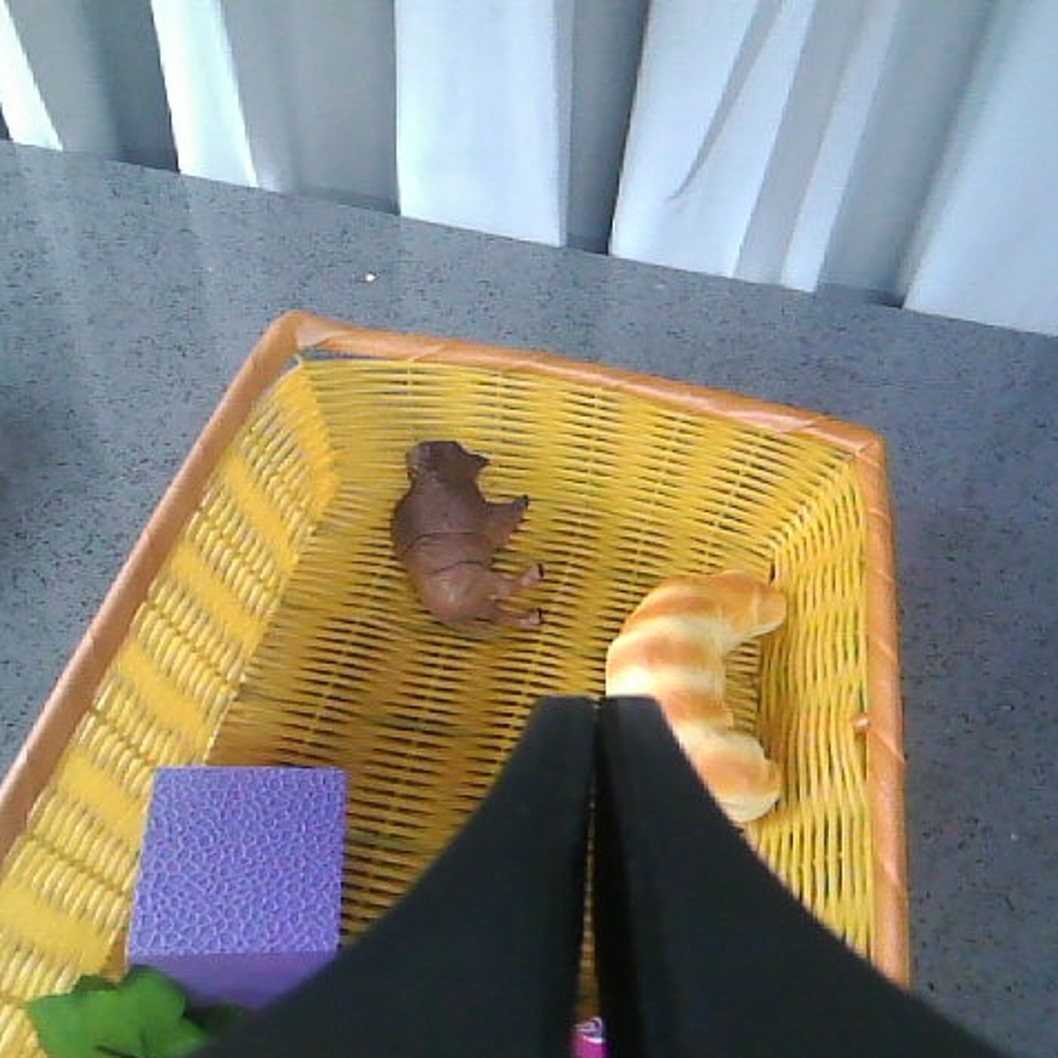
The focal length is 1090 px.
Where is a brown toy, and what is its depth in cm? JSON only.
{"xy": [451, 533], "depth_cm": 47.4}
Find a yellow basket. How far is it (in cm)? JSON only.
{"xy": [261, 635], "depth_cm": 45.8}
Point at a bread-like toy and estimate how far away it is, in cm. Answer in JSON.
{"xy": [669, 651], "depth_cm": 43.8}
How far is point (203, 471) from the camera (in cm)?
43.7
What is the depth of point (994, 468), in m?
0.59
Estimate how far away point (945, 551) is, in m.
0.55
